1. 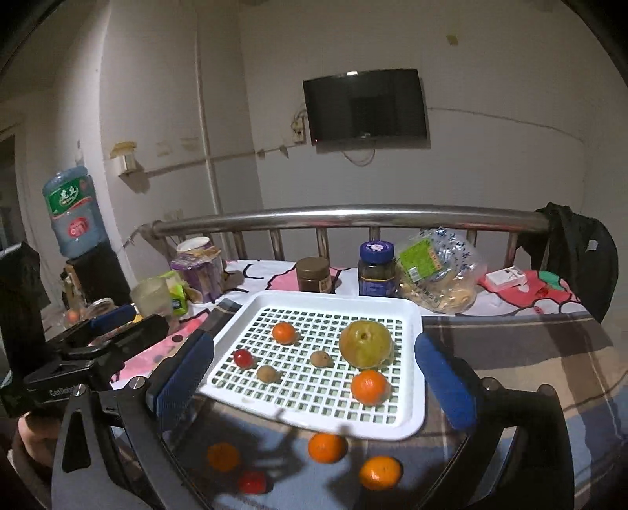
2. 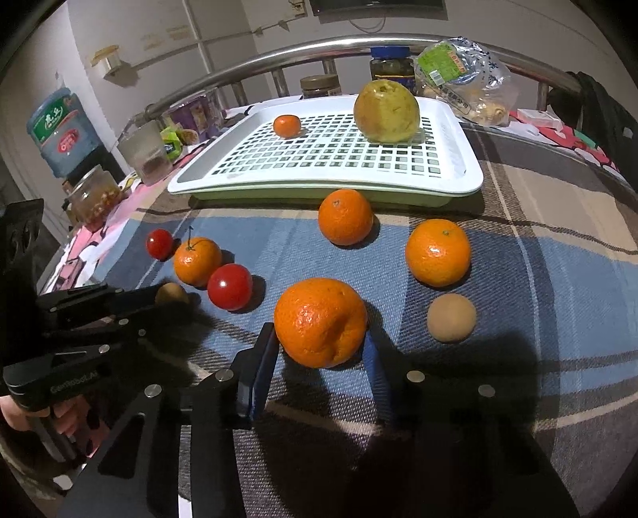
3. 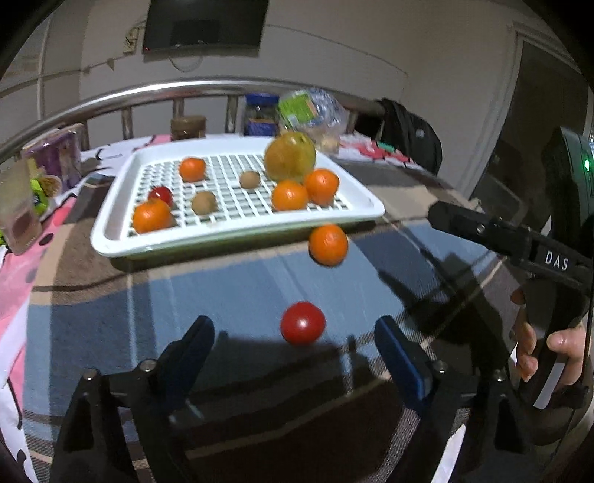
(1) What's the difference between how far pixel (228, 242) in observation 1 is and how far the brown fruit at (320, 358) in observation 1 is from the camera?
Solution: 47.5 inches
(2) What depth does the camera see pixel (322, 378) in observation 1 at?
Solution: 12.0 inches
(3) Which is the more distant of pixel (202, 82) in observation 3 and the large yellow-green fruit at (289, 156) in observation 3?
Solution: pixel (202, 82) in observation 3
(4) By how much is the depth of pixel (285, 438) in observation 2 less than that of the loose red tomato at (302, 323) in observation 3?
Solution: 1.7 inches
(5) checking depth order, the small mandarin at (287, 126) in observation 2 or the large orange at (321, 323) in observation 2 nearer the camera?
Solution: the large orange
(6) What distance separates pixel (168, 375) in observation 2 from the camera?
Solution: 5.2 inches
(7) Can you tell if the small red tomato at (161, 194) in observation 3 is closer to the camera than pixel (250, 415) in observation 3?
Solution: no
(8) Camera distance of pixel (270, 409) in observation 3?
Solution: 4.7 inches
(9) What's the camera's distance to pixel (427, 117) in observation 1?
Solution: 47.6 inches
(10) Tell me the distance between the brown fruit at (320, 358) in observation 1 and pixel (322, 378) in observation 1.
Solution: 1.2 inches
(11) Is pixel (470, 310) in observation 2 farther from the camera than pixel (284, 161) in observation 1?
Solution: no
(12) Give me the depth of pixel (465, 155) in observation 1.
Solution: 48.2 inches
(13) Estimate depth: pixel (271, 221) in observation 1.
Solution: 26.7 inches
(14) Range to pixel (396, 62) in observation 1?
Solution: 42.7 inches
